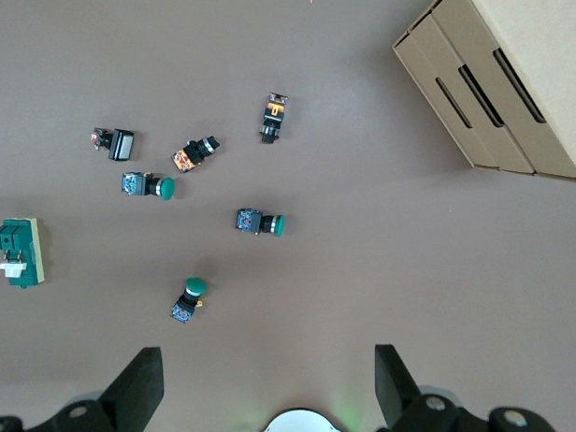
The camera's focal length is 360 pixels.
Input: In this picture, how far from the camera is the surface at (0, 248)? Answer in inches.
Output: 24.0 inches
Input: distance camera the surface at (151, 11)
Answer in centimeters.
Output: 57.2 centimeters
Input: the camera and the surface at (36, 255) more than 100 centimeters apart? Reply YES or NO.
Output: NO
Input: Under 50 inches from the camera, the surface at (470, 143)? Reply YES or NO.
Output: YES
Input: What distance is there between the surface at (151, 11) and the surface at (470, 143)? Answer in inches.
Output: 21.2 inches
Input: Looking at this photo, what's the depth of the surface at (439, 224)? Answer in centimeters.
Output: 62.8 centimeters
